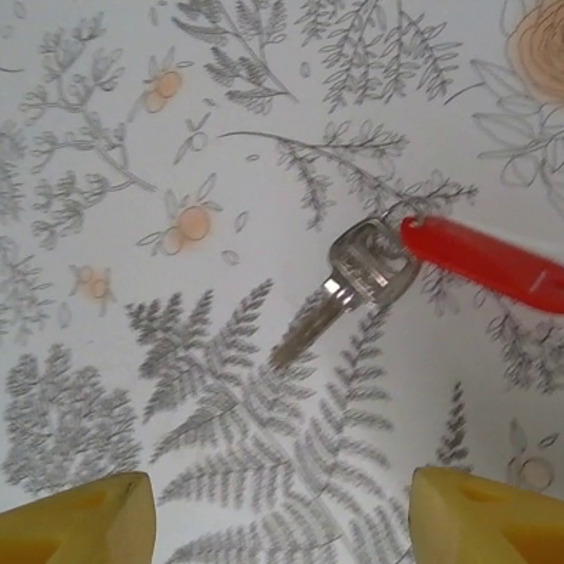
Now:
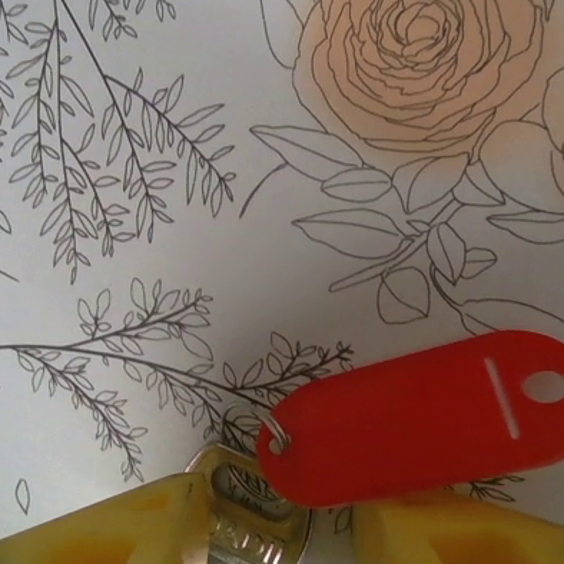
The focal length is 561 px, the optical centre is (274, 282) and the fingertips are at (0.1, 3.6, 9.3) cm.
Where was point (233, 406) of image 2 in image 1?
[393, 203]
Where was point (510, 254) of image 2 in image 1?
out of view
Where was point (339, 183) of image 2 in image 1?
[510, 101]
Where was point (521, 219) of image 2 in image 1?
out of view
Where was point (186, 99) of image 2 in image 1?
[442, 35]
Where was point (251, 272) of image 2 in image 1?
[437, 134]
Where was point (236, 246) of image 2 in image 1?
[435, 119]
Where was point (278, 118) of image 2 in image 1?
[490, 58]
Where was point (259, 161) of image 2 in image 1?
[469, 78]
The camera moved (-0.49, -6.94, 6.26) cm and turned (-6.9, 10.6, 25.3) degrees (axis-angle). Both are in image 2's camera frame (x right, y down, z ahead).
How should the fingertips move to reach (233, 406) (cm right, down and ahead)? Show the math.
Match in image 1: (393, 203)
Lens distortion: small
With the camera's turn undone = (393, 203) rotated by (6.9, -10.6, -25.3) degrees = (232, 115)
Parallax in y = 115 - 406 = -291 px
Pixels from centre = 115 - 282 = -167 px
Depth = (focal length × move down - pixels from centre × move ahead) / parallax = (561 × (-6.94) - (-167) × 6.26) / (-291) = (-3893.34 - (-1045.42)) / (-291) = -2847.92 / (-291) = 9.8 cm
Right of the camera = (x - centre x) × depth / focal length = (233 - 274) × 9.8 / 561 = -0.7 cm
Down from the camera = (y - centre y) × depth / focal length = (406 - 282) × 9.8 / 561 = 2.2 cm
Offset = (right, down, depth) - fingertips = (-0.7, 2.2, 9.8) - (0.1, 3.6, 9.3) = (-0.8, -1.4, 0.5) cm
Between the fingers? maybe
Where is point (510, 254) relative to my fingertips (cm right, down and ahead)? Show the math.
Match in image 1: out of view, so can't triangulate
Depth by eye ≈ 8.5 cm
Right of the camera = (x - centre x) × depth / focal length = (510 - 274) × 8.5 / 561 = 3.6 cm
Down from the camera = (y - centre y) × depth / focal length = (254 - 282) × 8.5 / 561 = -0.4 cm
Offset = (right, down, depth) - fingertips = (3.6, -0.4, 8.5) - (0.1, 3.6, 9.3) = (3.5, -4.0, -0.8) cm
Between the fingers? no
